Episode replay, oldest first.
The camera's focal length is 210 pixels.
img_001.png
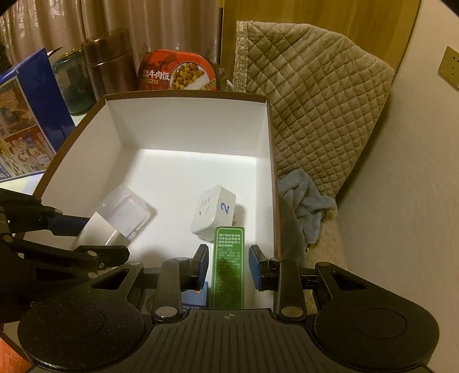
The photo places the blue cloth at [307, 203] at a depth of 56 cm.
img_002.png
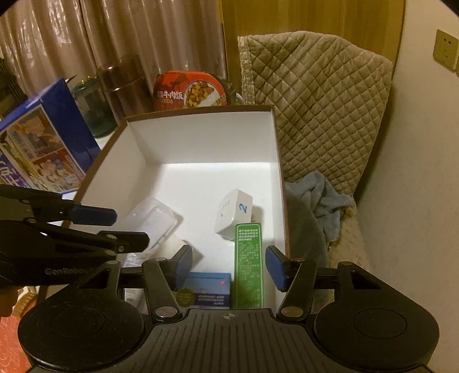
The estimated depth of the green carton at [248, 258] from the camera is 22 cm.
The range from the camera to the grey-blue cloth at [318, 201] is 55 cm.
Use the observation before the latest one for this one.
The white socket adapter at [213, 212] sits 23 cm from the camera.
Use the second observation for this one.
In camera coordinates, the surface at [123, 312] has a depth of 5 cm.
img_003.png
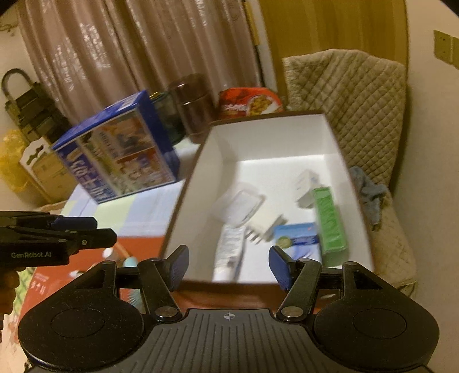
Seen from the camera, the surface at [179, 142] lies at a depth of 66 cm.
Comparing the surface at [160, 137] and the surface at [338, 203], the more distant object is the surface at [160, 137].
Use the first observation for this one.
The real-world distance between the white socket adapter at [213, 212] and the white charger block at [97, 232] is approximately 12 cm.
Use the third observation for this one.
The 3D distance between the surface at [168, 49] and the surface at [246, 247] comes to 147 cm.
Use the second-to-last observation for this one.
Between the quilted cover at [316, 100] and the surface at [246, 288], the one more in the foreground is the surface at [246, 288].
